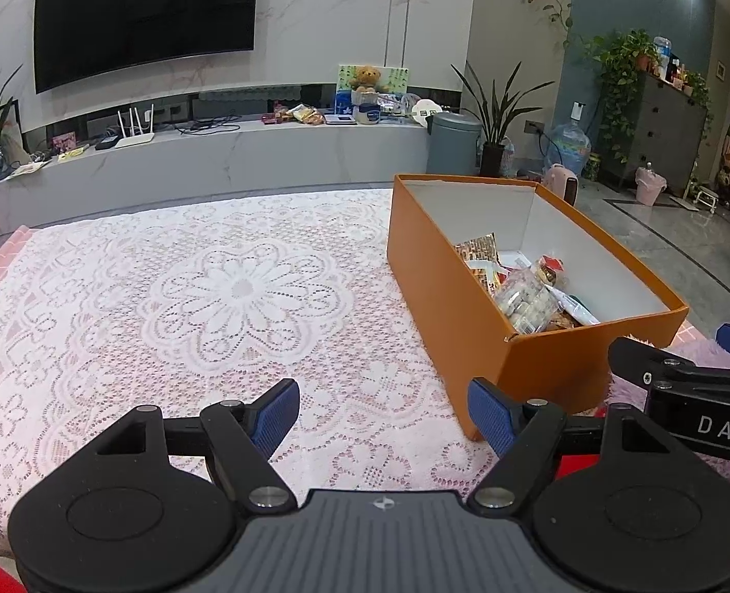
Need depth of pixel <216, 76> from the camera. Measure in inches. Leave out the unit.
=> 62.4
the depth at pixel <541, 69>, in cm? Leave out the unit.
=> 190.1
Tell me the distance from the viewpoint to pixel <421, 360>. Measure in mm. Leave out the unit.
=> 356
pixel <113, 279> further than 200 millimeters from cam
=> Yes
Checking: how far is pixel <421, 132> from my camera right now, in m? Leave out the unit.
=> 1.772
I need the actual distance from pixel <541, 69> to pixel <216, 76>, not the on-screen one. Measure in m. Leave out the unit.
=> 1.904
